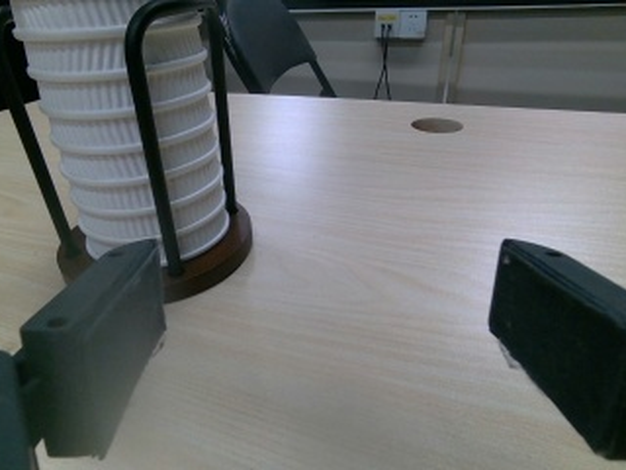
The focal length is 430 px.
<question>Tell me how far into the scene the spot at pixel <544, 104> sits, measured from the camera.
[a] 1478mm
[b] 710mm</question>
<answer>[a]</answer>
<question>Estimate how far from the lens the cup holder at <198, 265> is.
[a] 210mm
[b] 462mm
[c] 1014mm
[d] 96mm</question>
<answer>[a]</answer>
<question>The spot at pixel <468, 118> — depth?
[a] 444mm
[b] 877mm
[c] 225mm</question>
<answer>[a]</answer>
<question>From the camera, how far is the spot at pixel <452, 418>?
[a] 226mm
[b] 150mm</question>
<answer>[b]</answer>
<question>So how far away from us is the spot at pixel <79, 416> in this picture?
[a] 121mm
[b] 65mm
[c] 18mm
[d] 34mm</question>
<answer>[b]</answer>
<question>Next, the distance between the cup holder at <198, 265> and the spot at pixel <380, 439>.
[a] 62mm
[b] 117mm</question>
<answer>[b]</answer>
